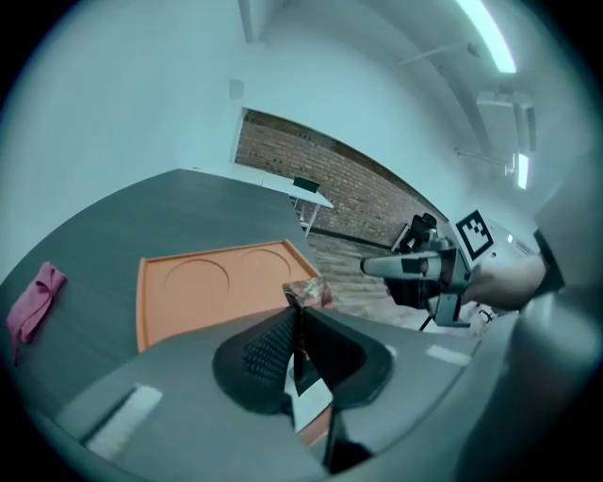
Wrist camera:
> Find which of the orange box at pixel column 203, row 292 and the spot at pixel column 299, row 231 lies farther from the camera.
the spot at pixel column 299, row 231
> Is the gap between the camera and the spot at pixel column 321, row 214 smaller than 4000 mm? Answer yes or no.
yes
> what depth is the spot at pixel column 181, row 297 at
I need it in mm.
127 mm
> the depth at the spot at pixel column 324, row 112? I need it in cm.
120.7 cm
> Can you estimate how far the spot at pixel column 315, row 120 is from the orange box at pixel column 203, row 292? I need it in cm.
175.5 cm
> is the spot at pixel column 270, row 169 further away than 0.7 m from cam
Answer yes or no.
yes
